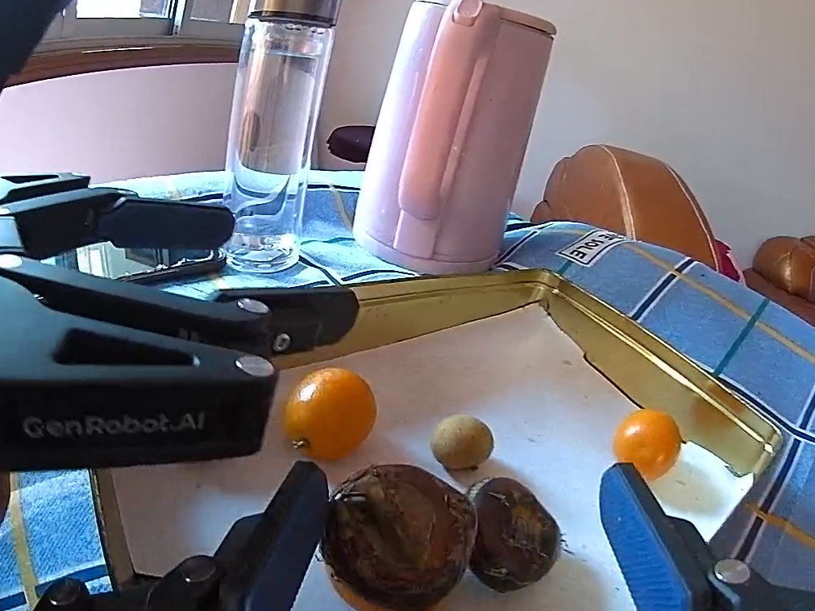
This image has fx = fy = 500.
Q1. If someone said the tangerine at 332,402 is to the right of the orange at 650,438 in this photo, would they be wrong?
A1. yes

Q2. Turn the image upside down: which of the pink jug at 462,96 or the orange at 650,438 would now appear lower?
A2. the pink jug

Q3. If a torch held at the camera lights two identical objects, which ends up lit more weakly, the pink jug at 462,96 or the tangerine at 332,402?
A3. the pink jug

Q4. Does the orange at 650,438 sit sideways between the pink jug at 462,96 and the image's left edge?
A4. no

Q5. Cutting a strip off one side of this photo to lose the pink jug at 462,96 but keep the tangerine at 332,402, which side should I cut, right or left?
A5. right

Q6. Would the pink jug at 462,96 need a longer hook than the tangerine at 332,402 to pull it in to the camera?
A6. yes

